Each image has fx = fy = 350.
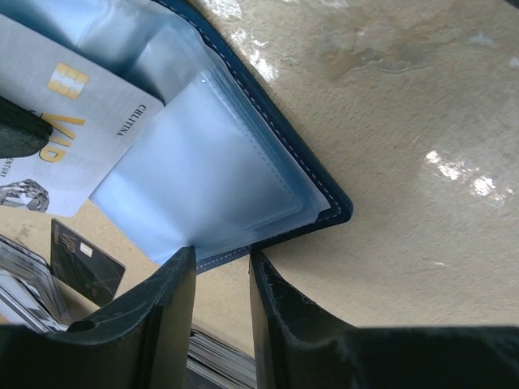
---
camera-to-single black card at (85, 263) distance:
22.1 cm
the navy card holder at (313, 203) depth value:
11.6 cm
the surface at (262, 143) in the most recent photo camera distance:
10.8 cm
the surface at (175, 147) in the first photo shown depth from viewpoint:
11.7 cm
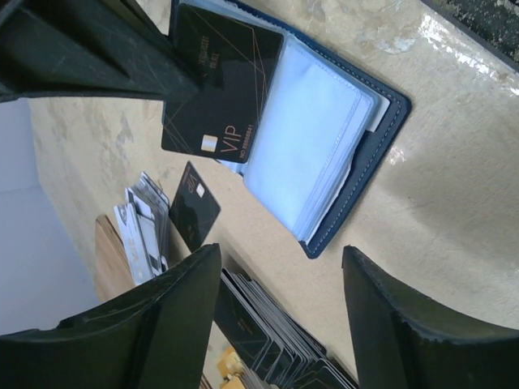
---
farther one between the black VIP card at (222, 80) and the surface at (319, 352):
the surface at (319, 352)
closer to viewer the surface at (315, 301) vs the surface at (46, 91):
the surface at (46, 91)
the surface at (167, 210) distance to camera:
35.7 cm
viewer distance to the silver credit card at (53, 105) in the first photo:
10.5 cm
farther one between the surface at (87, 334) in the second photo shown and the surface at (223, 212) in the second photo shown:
the surface at (223, 212) in the second photo shown
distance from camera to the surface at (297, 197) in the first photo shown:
11.6 cm
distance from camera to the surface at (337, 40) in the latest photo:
16.5 cm
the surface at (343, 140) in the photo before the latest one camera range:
10.3 cm
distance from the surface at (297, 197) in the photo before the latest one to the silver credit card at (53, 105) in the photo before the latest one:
8.2 cm
